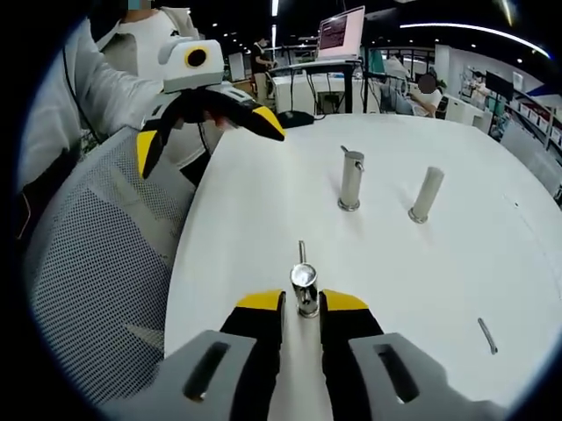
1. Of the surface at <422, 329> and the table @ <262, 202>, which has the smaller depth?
The surface at <422, 329>
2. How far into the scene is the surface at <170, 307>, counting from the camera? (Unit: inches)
5 in
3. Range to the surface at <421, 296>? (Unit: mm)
119 mm
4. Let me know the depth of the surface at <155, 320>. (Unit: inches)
6 in
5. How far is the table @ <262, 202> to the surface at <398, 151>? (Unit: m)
0.27 m
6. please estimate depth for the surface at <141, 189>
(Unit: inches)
7 in
